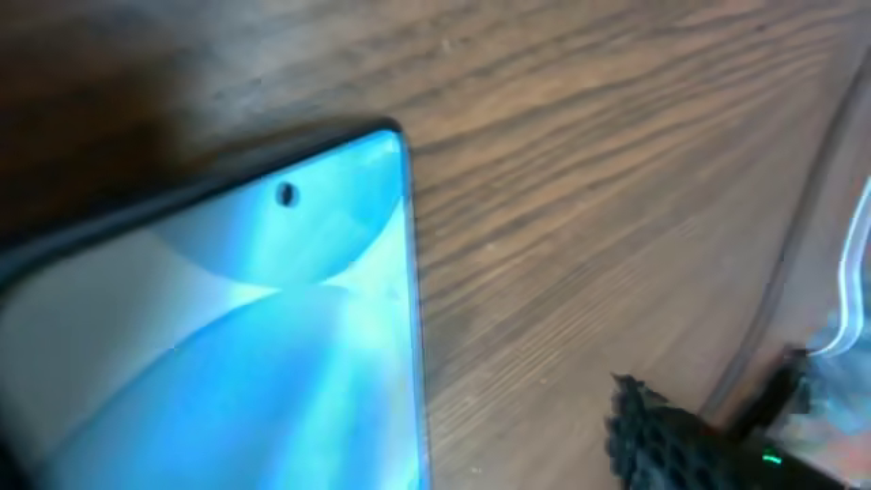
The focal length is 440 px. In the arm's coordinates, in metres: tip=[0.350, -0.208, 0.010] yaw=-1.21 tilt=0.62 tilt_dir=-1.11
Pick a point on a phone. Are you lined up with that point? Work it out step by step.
Phone: pixel (212, 351)
Going straight down, the gripper lands at: (386, 355)
Offset right in the image ≈ -0.038 m
Offset up in the image ≈ 0.020 m
Image right, in the arm's axes = (cos(yaw), sin(yaw)) = (cos(-1.21), sin(-1.21)) = (0.353, -0.936)
Image up, in the arm's axes = (-sin(yaw), cos(yaw)) = (0.936, 0.353)
Move = offset right × image right + offset up × image up = -0.038 × (0.353, -0.936) + 0.020 × (0.936, 0.353) = (0.005, 0.043) m
Goal = tip + move = (0.350, -0.208) + (0.005, 0.043) = (0.355, -0.165) m
Distance to move = √(0.005² + 0.043²) = 0.043 m
Lined up (within 0.02 m)? 0.043 ≥ 0.02, so no
